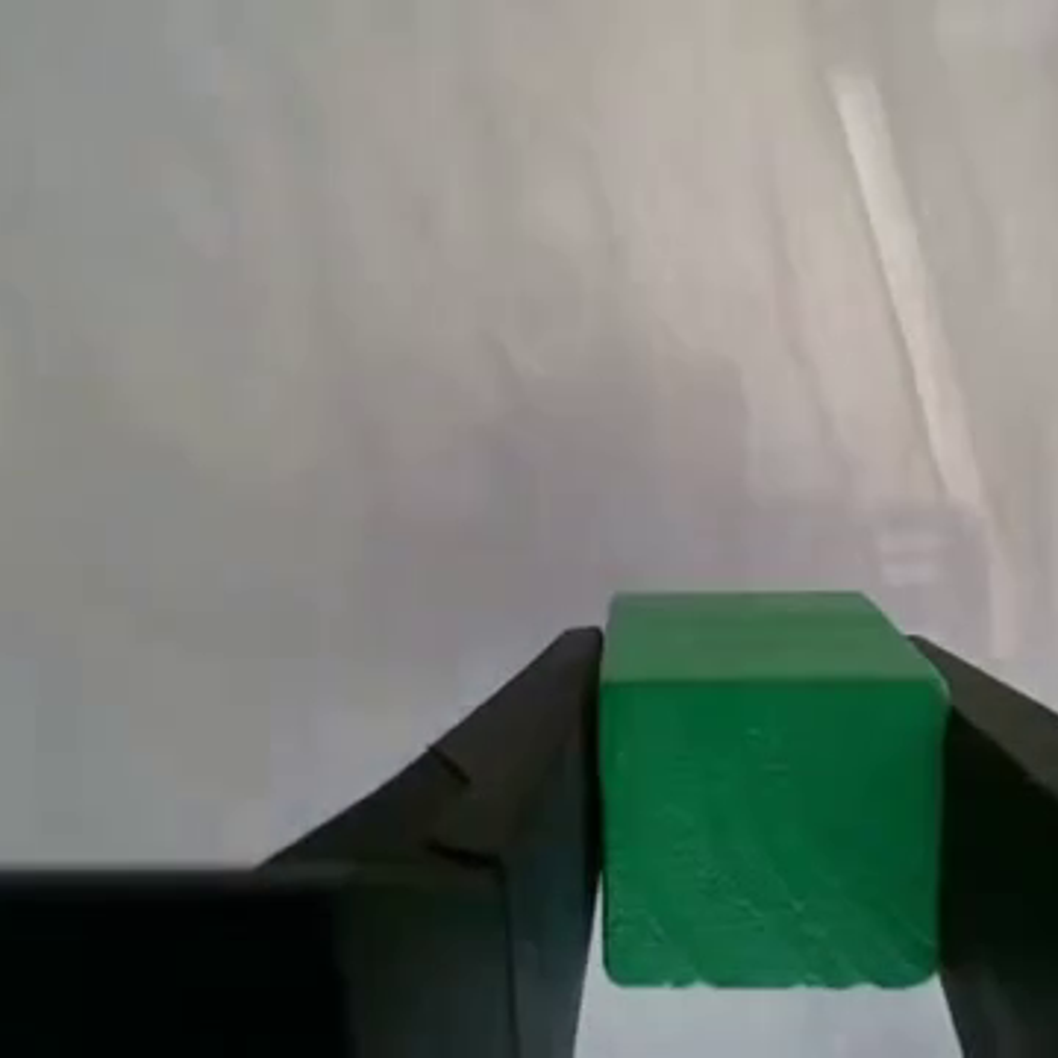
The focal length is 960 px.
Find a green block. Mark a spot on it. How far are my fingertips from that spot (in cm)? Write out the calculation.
Where the fingertips would meet: pixel (732, 689), depth ≈ 10.9 cm
Green block: pixel (768, 780), depth ≈ 8.1 cm
Forward = object depth − fingertip depth = 8.1 − 10.9 = -2.8 cm
Right of the fingertips ≈ 0.0 cm
Down from the fingertips ≈ 0.3 cm
Straight-line distance = √(forward² + right² + down²) = √((-2.8)² + 0.0² + 0.3²) = 2.8 cm
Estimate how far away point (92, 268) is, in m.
0.15
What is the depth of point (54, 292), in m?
0.15
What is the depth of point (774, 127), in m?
0.15
